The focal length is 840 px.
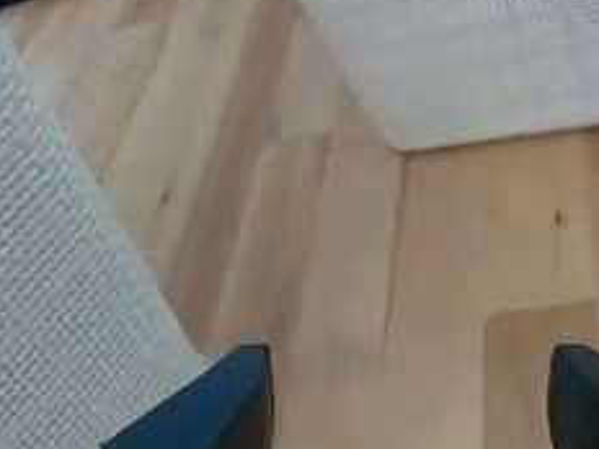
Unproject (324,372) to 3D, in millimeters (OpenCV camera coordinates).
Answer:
(11, 64, 360)

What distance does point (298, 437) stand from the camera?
34.1 cm

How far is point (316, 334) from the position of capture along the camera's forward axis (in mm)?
377

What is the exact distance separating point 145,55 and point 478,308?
38.1 cm

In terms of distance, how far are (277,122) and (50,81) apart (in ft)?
0.833

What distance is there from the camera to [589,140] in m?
0.391

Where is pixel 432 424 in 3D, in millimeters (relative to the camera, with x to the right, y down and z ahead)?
(52, 78, 320)

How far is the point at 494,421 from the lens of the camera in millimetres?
310

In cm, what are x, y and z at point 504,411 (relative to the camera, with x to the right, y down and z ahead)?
(7.8, 7.1, 31.2)

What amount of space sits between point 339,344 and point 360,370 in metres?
0.018

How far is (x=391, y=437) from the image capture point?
32.4 centimetres

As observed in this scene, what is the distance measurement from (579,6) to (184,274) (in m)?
0.233

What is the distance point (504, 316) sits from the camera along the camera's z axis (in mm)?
342

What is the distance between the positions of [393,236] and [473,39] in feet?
0.320

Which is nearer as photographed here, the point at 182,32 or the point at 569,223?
the point at 569,223

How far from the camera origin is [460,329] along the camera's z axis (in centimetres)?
34.6

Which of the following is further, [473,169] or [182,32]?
[182,32]

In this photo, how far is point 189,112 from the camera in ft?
1.816

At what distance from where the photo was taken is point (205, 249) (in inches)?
17.71

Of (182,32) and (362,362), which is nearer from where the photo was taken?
(362,362)

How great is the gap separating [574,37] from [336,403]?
18.6 cm
